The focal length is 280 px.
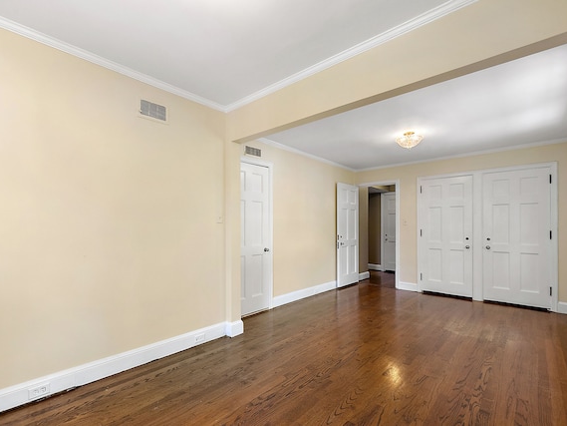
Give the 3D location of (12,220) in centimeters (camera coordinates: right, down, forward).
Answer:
(-198, 6, 197)

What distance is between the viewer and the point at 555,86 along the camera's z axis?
277 centimetres

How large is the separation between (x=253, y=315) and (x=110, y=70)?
3.46 m

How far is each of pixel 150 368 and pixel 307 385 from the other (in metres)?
1.45

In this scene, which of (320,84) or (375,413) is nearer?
(375,413)

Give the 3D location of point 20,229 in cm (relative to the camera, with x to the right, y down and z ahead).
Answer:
(-195, 13, 200)

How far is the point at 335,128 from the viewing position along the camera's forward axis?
3.87 metres

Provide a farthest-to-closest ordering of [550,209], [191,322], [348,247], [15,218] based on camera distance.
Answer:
[348,247], [550,209], [191,322], [15,218]

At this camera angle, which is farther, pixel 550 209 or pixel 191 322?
pixel 550 209

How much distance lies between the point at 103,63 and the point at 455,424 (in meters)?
3.91

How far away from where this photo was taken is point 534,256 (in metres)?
4.66

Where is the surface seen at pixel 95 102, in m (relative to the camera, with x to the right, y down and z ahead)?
(-1.65, -0.96, 2.38)

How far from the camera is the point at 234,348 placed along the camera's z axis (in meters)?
3.02

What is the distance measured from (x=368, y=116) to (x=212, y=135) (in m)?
1.91

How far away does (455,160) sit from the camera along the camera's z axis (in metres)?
5.40

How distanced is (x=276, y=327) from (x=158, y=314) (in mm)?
1546

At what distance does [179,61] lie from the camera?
2435 millimetres

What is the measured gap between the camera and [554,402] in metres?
2.18

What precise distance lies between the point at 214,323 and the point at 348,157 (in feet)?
12.8

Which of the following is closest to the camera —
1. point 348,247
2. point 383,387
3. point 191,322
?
point 383,387

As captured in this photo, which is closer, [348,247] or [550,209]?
[550,209]

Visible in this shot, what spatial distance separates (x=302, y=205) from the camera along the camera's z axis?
5.20 metres

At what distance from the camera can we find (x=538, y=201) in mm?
4642
